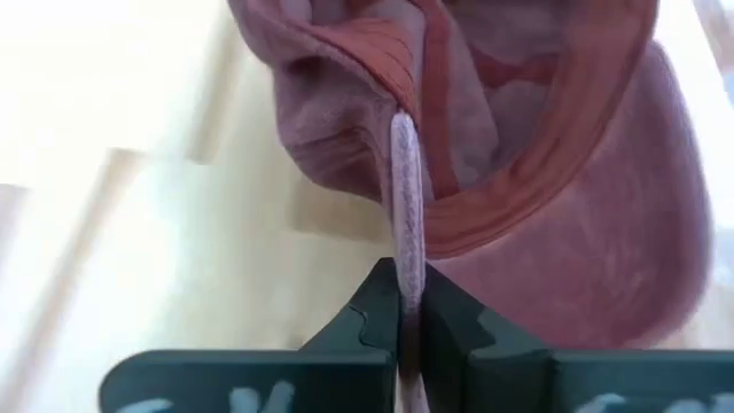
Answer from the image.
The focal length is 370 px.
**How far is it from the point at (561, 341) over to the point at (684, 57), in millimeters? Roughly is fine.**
Approximately 282 mm.

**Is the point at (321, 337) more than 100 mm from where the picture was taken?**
nope

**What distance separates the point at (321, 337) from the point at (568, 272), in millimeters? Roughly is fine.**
They're about 123 mm apart.

